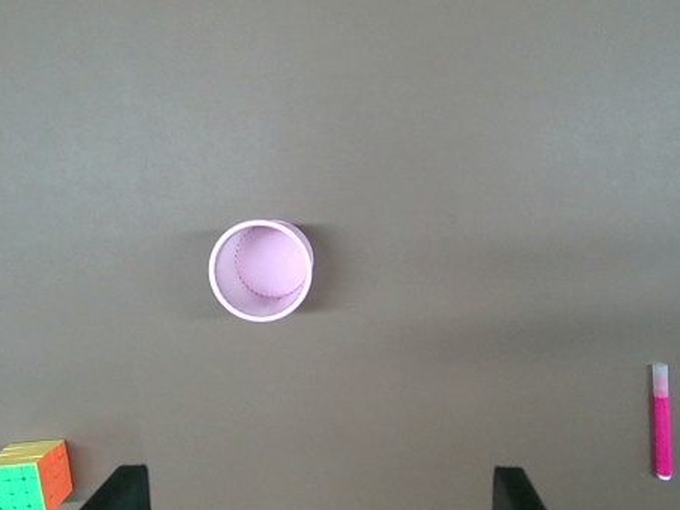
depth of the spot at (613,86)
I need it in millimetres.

592 millimetres.

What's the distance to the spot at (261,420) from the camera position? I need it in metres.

0.623 metres.

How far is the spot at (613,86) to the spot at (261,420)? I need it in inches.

19.9 inches.

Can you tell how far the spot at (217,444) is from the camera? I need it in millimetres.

626 millimetres.

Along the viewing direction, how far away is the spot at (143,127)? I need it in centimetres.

59.6 centimetres.

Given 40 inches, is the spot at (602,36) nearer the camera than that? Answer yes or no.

Yes.

